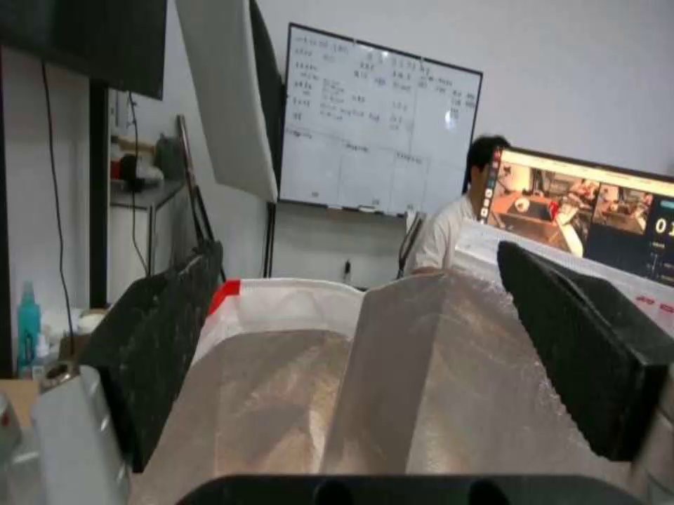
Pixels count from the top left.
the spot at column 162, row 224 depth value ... 1.9 m
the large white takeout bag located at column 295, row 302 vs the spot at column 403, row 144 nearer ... the large white takeout bag located at column 295, row 302
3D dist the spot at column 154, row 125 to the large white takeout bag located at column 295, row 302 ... 2.8 m
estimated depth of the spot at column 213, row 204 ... 2.8 m
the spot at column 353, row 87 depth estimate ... 2.6 m
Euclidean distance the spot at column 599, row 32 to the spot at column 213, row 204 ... 3.6 m
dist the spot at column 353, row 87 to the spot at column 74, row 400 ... 2.8 m
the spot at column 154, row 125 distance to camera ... 2.6 m
